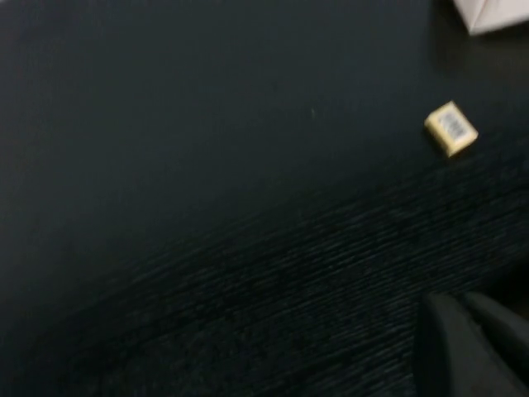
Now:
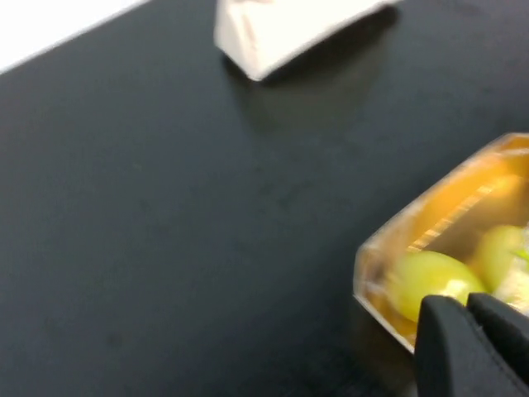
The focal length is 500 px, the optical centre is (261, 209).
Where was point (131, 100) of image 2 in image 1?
[335, 69]
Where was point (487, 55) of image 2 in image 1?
out of view
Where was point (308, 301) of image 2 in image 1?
hidden
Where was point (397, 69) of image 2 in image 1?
out of view
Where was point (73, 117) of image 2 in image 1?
[269, 75]
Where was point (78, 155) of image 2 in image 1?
[271, 127]
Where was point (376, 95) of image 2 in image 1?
out of view
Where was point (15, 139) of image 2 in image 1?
[206, 88]
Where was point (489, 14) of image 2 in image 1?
out of view
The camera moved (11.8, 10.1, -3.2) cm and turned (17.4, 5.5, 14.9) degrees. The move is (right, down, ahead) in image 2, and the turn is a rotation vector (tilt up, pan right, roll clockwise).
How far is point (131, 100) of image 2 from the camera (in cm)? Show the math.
Same point in image 1: (335, 69)
Lens distortion: small
Corrected for the turn = (335, 69) rotated by (-17.4, -5.5, -14.9) degrees = (267, 216)
Shift in x = 267 − 131 = 136 px
Pixels from centre = 267 − 261 = 6 px
Depth = (focal length × move right − pixels from centre × move ahead) ÷ shift = (500 × 11.8 − 6 × (-3.2)) ÷ 136 = (5900 − (-19.2)) ÷ 136 = 5919.2 ÷ 136 = 43.5 cm
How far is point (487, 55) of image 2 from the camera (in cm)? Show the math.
Same point in image 1: out of view, so can't triangulate
Depth by eye ≈ 46.1 cm
